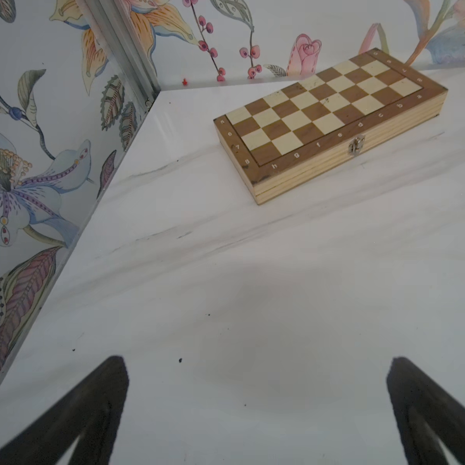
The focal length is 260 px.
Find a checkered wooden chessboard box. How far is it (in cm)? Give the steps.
Location: (292, 134)
Edge pixels: (234, 163), (418, 72)
Size in the image = √((418 - 234)² + (163 - 72)²) = 205 px
Physical size ≈ 23.7 cm
Depth = focal length · physical size / size in the image = 260 · 23.7 / 205 = 30.1 cm
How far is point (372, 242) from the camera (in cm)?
23.2
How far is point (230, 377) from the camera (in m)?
0.19
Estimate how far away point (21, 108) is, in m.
0.29
